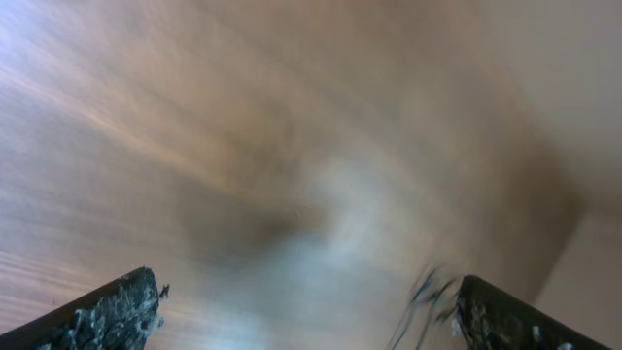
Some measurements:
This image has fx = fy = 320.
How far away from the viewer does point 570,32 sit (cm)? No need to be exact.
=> It's 39 cm away.
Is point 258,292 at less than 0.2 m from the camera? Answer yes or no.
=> No.
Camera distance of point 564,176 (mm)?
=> Approximately 751 mm.
